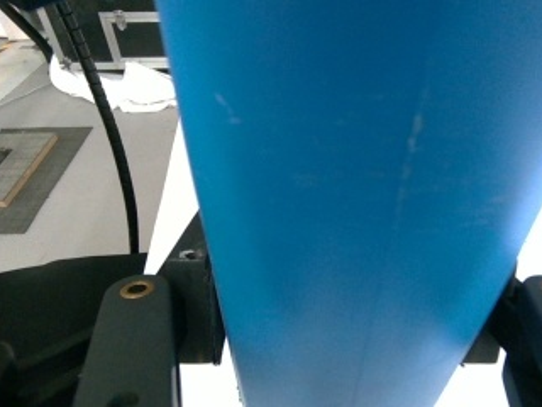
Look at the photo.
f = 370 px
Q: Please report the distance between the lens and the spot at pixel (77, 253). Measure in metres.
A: 1.074
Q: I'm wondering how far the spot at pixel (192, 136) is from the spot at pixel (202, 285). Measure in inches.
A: 1.6
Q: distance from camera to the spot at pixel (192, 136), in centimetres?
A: 4.6
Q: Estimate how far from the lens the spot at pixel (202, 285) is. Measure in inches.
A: 3.0
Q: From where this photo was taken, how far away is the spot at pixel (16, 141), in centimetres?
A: 147.5
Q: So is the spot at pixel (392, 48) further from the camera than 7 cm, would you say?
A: No
